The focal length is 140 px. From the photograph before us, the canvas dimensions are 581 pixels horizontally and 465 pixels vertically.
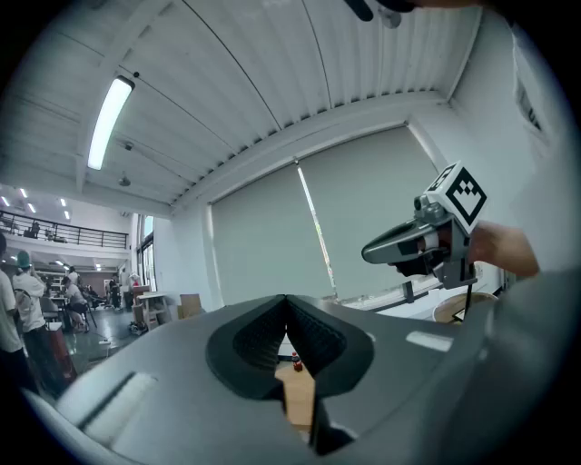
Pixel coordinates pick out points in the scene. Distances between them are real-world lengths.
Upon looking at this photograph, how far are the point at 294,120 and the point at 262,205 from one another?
1.270 m

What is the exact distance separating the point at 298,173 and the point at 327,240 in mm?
989

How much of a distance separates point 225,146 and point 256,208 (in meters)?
1.004

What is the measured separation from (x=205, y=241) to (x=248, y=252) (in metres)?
0.838

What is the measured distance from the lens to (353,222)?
59.00 inches

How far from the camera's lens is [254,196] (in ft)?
6.630

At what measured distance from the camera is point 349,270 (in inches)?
56.90

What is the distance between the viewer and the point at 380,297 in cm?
138.4

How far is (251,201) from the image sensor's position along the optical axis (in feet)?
6.681

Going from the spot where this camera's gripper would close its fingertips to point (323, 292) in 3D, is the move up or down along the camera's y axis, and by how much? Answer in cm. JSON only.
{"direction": "down", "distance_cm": 68.8}

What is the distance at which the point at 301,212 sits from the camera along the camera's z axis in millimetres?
1727

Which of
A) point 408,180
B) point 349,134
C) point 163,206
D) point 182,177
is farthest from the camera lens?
point 163,206

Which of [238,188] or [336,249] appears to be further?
[238,188]

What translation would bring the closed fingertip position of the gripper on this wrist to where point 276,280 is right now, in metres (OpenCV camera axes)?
(-0.157, 0.603, 1.615)

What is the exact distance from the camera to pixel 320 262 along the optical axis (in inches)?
61.61

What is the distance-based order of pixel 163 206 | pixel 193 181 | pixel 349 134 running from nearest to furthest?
pixel 349 134 → pixel 193 181 → pixel 163 206

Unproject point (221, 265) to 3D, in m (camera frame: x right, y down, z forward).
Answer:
(-1.084, 0.586, 2.089)

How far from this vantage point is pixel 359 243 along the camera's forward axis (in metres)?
1.447

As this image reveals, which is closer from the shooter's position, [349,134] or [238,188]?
[349,134]

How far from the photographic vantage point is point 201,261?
2014 mm

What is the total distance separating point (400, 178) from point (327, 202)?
3.262 ft

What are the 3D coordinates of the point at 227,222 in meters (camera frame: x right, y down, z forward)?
(-1.003, -0.135, 2.161)

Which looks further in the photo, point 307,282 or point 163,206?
point 163,206

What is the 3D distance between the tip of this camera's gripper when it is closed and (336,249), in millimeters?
1532

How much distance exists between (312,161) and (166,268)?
3661 mm

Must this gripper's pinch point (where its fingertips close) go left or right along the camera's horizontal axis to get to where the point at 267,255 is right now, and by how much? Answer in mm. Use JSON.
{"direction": "left", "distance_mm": 285}

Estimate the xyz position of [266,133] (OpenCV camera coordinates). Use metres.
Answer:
(-0.294, -1.339, 1.640)
